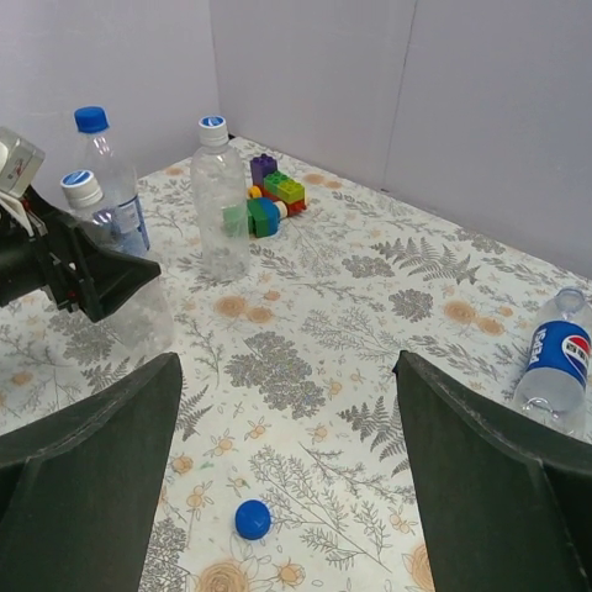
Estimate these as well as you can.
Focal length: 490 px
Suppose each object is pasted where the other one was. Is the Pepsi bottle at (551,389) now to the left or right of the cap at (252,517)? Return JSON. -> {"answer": "left"}
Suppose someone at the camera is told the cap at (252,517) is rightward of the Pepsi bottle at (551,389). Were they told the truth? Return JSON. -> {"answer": "no"}
